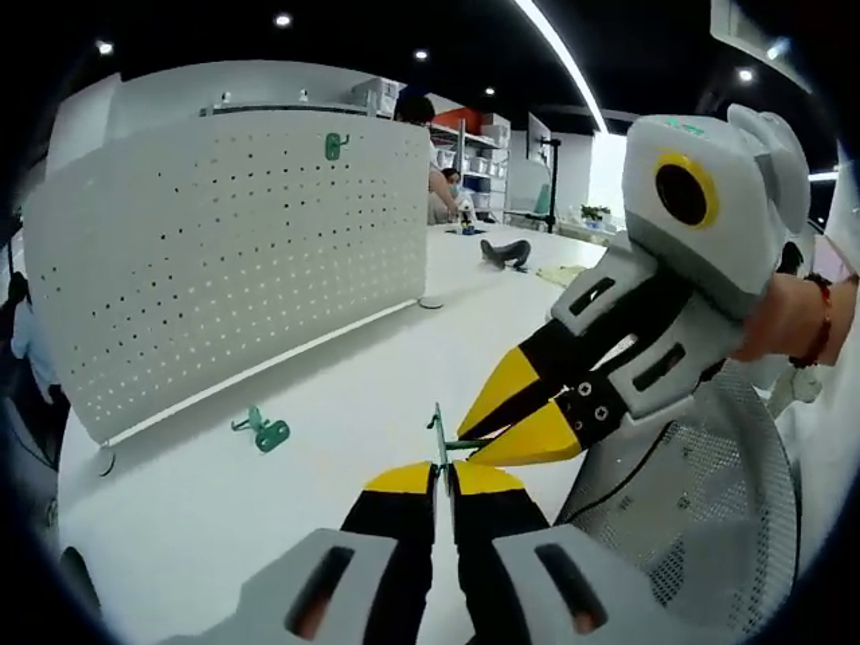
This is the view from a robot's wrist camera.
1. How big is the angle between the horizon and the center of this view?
about 27 deg
